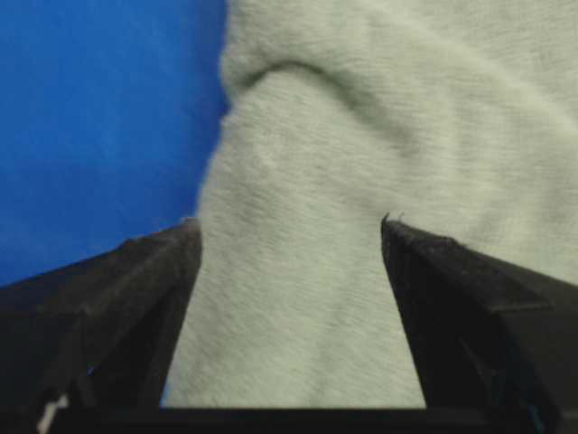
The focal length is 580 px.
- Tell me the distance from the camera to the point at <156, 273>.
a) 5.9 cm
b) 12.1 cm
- b)
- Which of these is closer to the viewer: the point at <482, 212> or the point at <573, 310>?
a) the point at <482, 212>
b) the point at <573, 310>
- b)
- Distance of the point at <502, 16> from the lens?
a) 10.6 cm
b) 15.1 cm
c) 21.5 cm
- c)
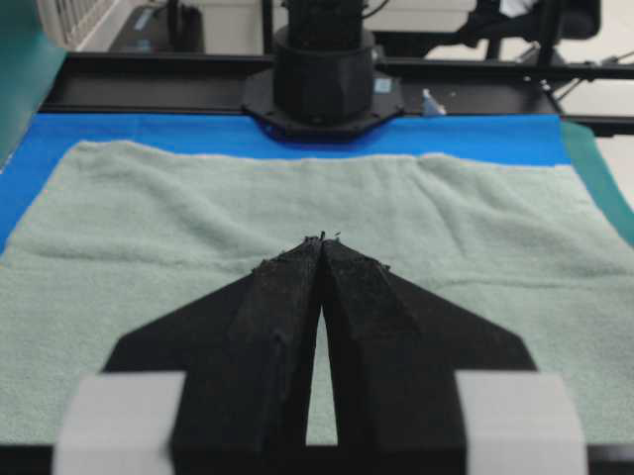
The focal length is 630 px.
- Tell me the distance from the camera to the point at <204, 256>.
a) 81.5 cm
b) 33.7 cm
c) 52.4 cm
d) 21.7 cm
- c)
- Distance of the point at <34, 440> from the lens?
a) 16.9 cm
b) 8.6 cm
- b)
